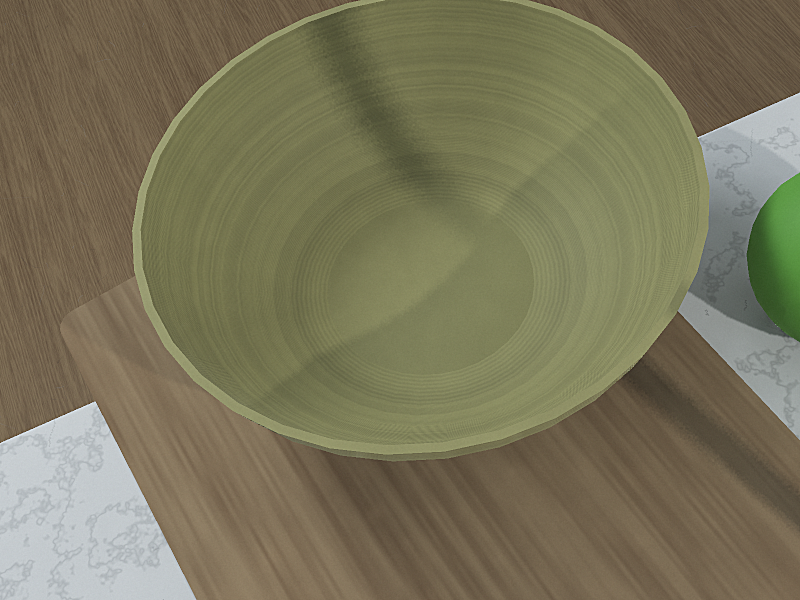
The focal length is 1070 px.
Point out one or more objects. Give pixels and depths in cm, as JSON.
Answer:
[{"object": "bowl", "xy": [421, 225], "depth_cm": 42.9}]

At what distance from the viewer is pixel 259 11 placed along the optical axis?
142.9 centimetres

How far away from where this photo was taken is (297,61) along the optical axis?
422 mm

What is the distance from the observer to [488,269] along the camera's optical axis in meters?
0.41

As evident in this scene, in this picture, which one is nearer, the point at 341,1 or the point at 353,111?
the point at 353,111

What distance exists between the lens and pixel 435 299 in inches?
16.11

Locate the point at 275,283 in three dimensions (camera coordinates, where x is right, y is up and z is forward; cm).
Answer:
(-4.8, 0.6, 41.4)

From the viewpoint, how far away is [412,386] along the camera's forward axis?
0.39m

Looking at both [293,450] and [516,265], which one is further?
[516,265]

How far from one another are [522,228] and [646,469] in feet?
0.35

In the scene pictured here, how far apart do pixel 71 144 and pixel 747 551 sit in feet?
3.79

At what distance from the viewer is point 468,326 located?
0.40 meters

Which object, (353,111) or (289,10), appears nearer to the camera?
(353,111)

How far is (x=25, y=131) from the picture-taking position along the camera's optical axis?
1.36 metres

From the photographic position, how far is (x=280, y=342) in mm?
397

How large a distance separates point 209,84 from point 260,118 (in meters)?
0.03

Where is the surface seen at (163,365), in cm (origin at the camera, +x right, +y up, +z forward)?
(-9.1, -2.5, 41.3)

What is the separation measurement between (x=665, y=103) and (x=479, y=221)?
8.9 centimetres
